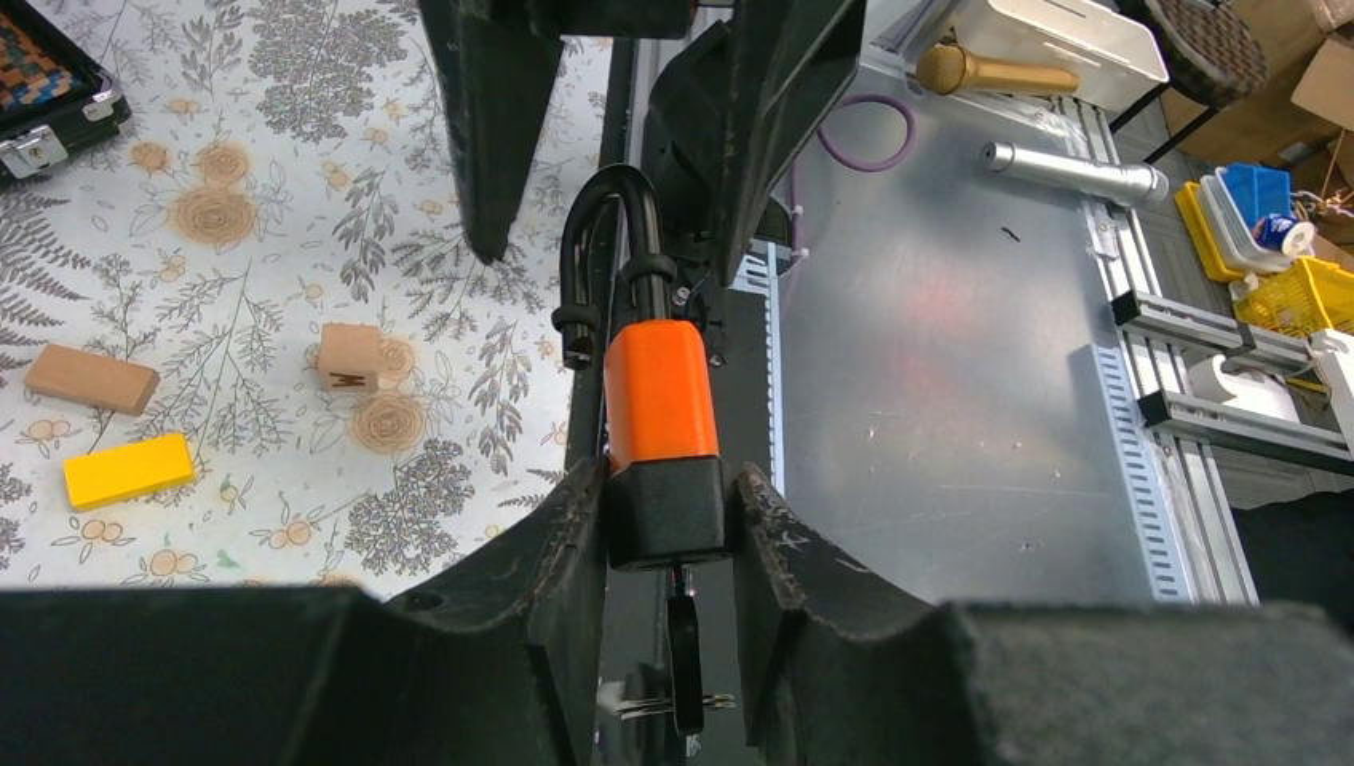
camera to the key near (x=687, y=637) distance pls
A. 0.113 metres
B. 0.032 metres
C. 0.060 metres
A
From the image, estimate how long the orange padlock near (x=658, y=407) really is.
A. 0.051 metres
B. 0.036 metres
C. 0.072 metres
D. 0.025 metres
D
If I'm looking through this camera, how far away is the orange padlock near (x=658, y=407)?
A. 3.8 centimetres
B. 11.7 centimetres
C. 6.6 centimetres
B
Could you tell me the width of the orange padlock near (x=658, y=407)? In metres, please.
0.018 metres
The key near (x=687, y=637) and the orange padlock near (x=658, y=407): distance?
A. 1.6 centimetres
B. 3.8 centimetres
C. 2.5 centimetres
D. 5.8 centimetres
B
